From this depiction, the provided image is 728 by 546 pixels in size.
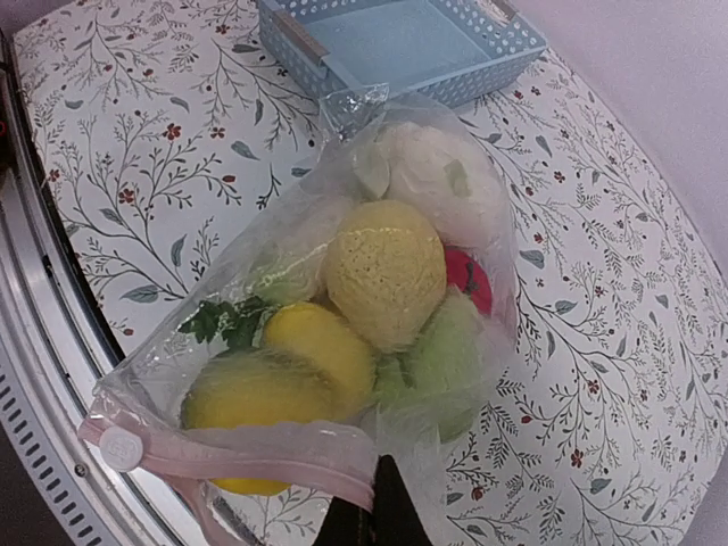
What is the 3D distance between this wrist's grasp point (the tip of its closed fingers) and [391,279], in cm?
11.5

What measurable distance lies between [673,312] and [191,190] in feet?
1.916

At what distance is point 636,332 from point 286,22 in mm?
494

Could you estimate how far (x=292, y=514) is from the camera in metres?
0.250

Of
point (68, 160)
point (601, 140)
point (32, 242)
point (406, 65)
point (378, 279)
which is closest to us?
point (378, 279)

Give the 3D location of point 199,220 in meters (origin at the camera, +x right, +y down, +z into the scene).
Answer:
(-0.139, -0.042, 0.305)

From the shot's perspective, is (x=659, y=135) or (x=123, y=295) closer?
(x=123, y=295)

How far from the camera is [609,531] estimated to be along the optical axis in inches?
11.53

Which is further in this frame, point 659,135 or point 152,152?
point 659,135

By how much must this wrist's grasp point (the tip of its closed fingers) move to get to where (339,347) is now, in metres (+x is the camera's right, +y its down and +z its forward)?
(-0.014, -0.014, 0.100)

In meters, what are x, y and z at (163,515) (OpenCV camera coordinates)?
(-0.152, 0.185, 0.225)

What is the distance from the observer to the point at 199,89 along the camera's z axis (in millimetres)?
345

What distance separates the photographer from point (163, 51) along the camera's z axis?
0.352 metres

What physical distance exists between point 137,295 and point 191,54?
0.275 metres

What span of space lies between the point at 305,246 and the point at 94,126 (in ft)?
0.927

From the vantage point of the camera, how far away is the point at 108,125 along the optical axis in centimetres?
31.1

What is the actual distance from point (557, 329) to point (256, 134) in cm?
34.8

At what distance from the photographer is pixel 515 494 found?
289 millimetres

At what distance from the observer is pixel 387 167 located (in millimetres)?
255

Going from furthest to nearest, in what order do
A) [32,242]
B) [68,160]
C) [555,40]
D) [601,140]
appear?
[555,40]
[601,140]
[68,160]
[32,242]

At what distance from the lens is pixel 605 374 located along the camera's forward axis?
0.348 m

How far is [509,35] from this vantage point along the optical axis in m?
0.414

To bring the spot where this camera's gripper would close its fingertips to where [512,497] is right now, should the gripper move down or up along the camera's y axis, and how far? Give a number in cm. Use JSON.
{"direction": "down", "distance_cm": 14.9}

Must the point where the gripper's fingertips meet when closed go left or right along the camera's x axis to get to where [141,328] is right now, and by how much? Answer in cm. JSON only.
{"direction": "left", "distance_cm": 17.7}

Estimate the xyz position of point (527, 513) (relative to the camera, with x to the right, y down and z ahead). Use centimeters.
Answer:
(14.7, 22.1, 28.5)

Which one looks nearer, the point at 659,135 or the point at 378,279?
the point at 378,279

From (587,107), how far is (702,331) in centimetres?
37.6
